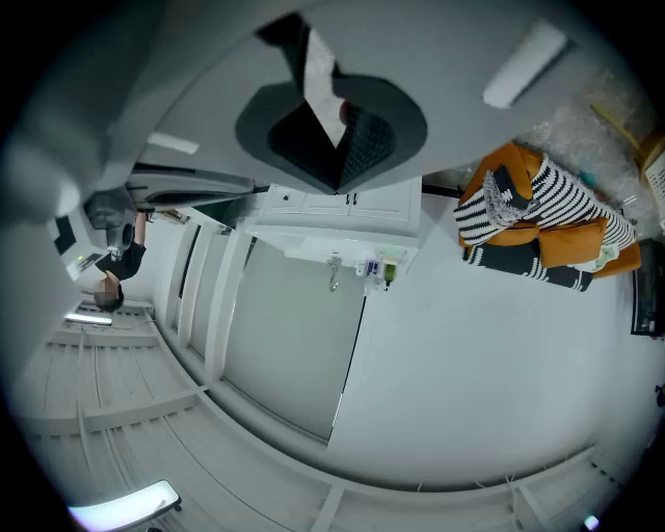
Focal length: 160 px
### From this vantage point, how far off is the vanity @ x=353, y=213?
0.74 metres.

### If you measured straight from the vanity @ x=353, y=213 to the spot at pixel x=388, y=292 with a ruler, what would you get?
0.62 metres.

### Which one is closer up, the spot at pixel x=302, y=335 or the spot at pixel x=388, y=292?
The spot at pixel x=388, y=292.

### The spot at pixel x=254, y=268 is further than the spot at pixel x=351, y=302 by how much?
0.52 metres.

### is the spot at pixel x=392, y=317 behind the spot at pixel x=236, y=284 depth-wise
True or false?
False.

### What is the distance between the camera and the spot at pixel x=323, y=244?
1.16 metres.

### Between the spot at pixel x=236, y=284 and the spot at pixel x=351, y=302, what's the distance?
1.53 metres.

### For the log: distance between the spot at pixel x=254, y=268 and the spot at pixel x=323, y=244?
1.17 metres.

